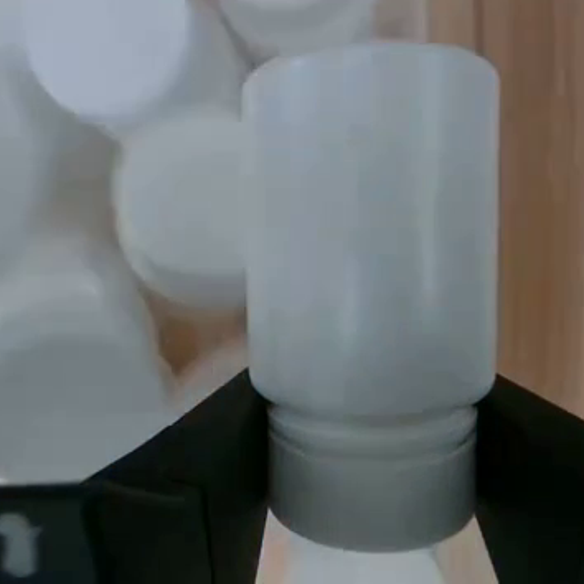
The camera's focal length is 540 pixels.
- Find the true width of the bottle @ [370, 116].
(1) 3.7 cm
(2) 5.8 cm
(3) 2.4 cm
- 1
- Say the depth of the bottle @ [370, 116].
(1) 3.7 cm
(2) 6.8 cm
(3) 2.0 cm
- 2
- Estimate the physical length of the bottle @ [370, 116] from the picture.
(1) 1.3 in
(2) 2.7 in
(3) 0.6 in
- 2
